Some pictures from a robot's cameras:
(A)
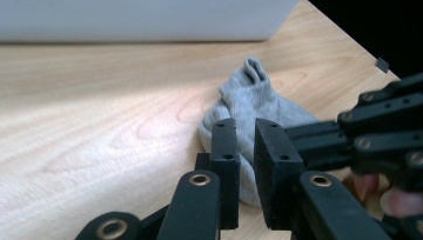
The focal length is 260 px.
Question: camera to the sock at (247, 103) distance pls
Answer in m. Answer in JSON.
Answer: {"estimate_m": 0.17}

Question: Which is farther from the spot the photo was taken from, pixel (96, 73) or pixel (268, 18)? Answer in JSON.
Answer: {"estimate": "pixel (268, 18)"}

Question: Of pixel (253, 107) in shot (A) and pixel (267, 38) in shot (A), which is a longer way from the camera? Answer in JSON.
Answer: {"estimate": "pixel (267, 38) in shot (A)"}

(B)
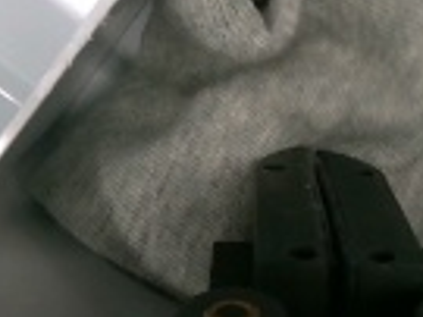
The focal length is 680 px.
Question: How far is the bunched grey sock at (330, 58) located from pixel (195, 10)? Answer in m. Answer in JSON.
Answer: {"estimate_m": 0.02}

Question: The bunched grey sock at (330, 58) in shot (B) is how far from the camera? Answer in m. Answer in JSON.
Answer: {"estimate_m": 0.10}

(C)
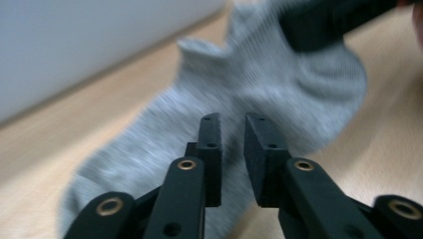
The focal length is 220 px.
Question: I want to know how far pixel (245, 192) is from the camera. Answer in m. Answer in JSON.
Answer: {"estimate_m": 0.10}

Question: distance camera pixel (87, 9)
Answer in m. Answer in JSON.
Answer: {"estimate_m": 0.13}

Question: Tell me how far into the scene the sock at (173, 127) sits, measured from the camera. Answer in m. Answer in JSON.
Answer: {"estimate_m": 0.12}

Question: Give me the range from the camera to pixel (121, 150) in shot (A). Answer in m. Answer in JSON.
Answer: {"estimate_m": 0.14}

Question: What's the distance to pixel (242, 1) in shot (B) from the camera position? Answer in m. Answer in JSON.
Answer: {"estimate_m": 0.10}

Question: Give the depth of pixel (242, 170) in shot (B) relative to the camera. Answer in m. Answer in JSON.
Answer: {"estimate_m": 0.10}

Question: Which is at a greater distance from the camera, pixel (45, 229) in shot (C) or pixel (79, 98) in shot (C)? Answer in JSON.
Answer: {"estimate": "pixel (79, 98) in shot (C)"}

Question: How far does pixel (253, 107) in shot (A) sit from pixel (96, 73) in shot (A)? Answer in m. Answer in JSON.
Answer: {"estimate_m": 0.10}

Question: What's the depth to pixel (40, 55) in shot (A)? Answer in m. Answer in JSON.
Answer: {"estimate_m": 0.15}

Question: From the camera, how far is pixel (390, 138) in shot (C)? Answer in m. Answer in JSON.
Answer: {"estimate_m": 0.13}

